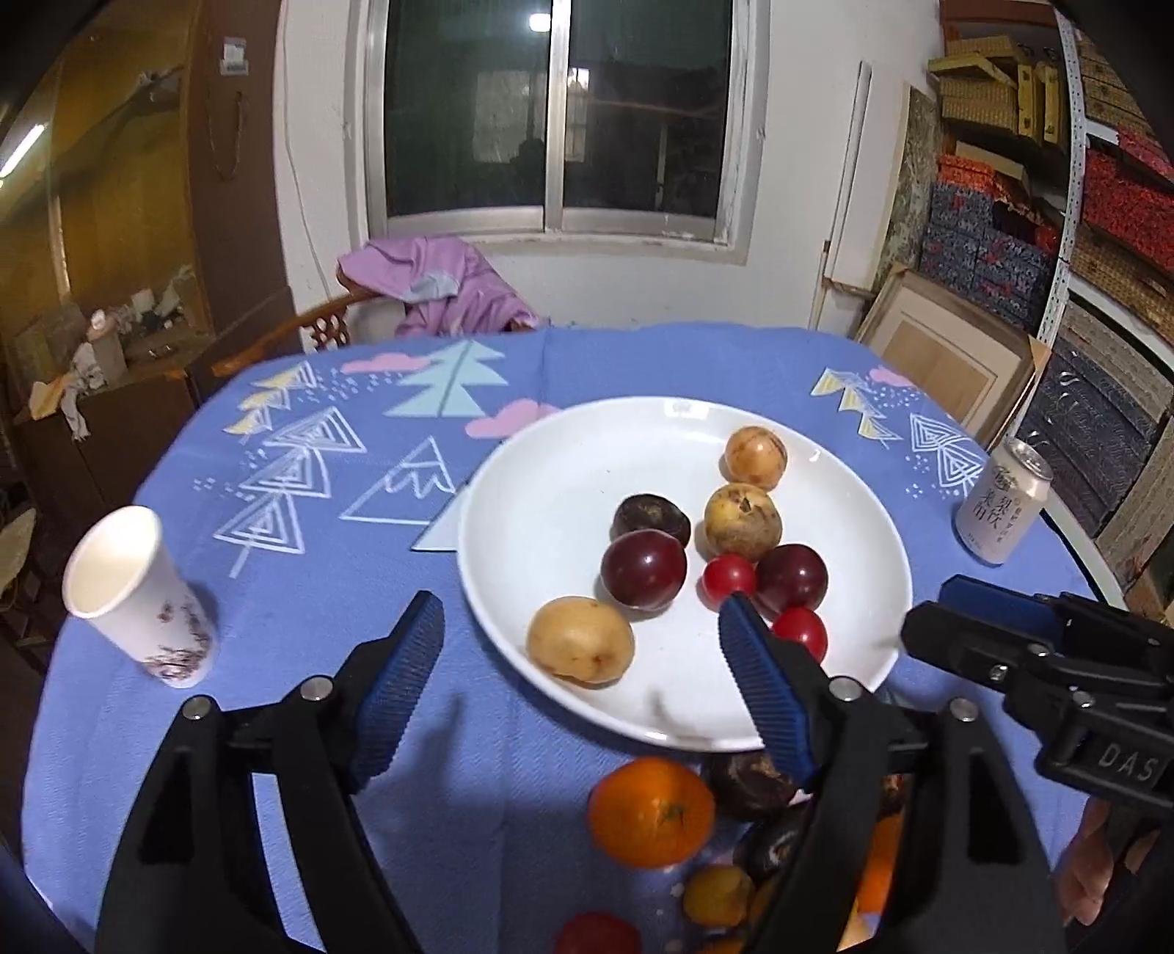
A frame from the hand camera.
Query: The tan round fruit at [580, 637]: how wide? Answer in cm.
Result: 4.3 cm
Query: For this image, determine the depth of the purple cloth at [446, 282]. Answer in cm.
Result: 87.5 cm
